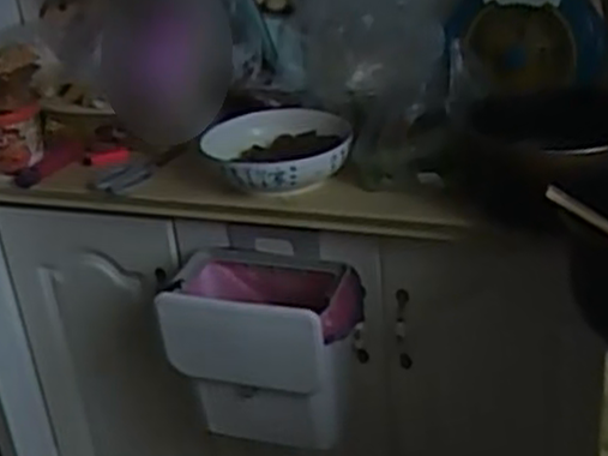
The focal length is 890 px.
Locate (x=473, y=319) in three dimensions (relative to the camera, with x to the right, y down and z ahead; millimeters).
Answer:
(244, 132, 1272)

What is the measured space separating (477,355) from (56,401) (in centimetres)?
81.5

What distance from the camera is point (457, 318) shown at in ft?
4.237

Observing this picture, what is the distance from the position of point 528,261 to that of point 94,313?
0.795 metres

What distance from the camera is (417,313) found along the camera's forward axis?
52.26 inches

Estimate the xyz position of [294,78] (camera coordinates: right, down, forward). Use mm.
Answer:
(-15, -240, 1423)

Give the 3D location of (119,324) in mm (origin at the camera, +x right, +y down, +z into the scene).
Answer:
(-320, 168, 1545)

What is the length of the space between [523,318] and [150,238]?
0.594m

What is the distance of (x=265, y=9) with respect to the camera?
5.033ft

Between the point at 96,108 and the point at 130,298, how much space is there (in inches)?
12.69

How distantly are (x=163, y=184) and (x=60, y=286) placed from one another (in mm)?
327

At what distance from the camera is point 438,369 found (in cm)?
136.1

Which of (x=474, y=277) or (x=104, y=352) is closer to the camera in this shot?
(x=474, y=277)

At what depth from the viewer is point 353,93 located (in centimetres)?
143.4

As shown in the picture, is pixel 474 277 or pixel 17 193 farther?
pixel 17 193

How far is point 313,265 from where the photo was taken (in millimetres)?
1342

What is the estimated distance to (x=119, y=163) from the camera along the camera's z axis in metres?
1.474

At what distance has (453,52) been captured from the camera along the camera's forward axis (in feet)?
4.107

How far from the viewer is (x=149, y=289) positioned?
4.854 feet

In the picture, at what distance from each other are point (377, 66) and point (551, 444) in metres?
0.645

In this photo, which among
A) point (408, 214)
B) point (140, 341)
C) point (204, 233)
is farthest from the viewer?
point (140, 341)

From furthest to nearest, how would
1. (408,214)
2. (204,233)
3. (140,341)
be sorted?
(140,341) → (204,233) → (408,214)
